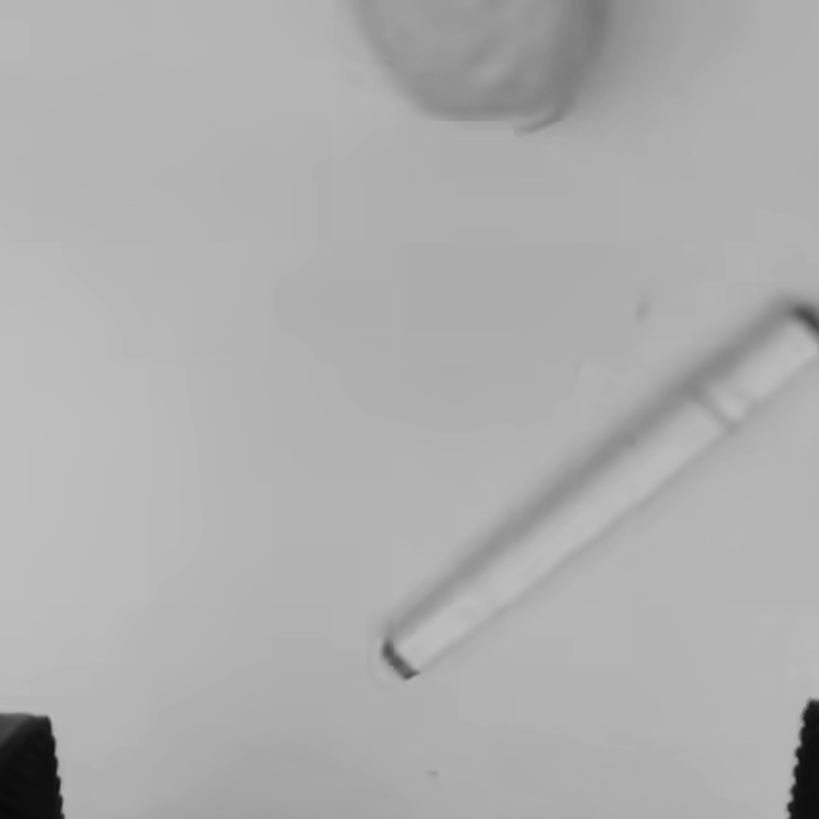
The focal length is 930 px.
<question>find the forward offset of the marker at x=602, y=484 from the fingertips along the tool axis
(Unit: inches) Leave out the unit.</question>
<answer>6.2</answer>
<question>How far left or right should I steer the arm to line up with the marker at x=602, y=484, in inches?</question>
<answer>2.4 to the right</answer>
